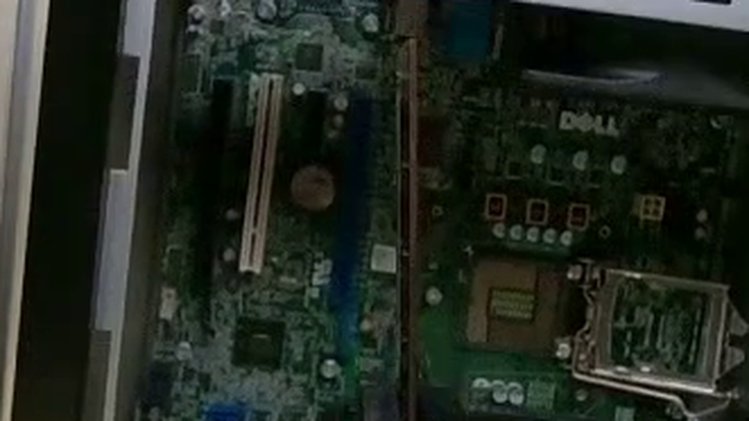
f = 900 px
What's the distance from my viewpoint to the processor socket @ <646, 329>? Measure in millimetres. ~400 millimetres
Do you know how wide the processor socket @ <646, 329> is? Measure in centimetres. ~6.0 centimetres
